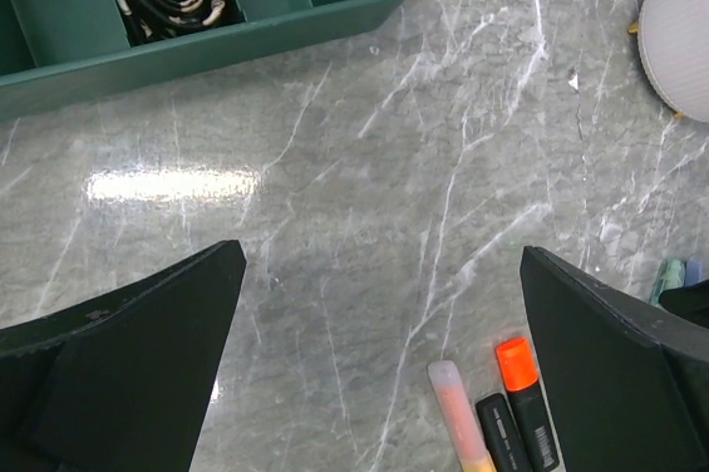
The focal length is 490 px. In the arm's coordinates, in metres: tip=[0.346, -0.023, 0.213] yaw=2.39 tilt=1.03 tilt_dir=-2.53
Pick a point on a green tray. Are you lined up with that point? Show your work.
Green tray: pixel (65, 49)
Going straight down, the gripper lands at: (298, 252)
Offset right in the picture ≈ -0.147 m
Offset up in the picture ≈ 0.123 m
Picture right, in the arm's axes = (cos(yaw), sin(yaw)) = (cos(2.39), sin(2.39)) = (-0.731, 0.683)
Picture up, in the arm's axes = (-sin(yaw), cos(yaw)) = (-0.683, -0.731)
Move = offset right × picture right + offset up × picture up = -0.147 × (-0.731, 0.683) + 0.123 × (-0.683, -0.731) = (0.023, -0.190) m
New position = tip + move = (0.346, -0.023) + (0.023, -0.190) = (0.369, -0.213) m
Length of the move = √(0.023² + (-0.190)²) = 0.191 m
Lined up (within 0.02 m)? 0.191 ≥ 0.02, so no
